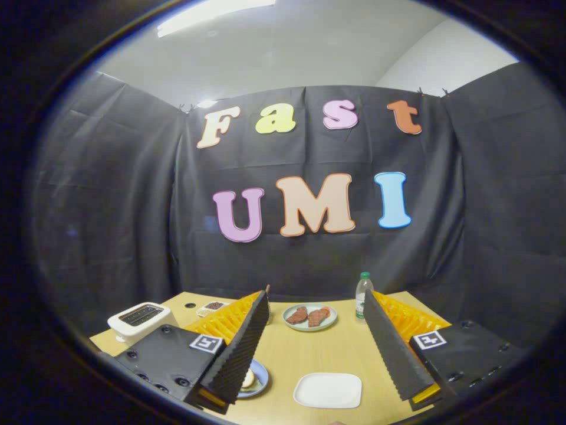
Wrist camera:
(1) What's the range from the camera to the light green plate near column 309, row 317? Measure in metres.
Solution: 0.59 metres.
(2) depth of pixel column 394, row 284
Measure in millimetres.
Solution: 735 millimetres.
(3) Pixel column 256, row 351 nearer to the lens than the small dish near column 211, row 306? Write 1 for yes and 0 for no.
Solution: 1
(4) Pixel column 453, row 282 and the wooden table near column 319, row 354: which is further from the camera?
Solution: Pixel column 453, row 282.
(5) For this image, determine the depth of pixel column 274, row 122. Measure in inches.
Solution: 38 inches.
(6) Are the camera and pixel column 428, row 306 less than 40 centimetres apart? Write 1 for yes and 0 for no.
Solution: 0
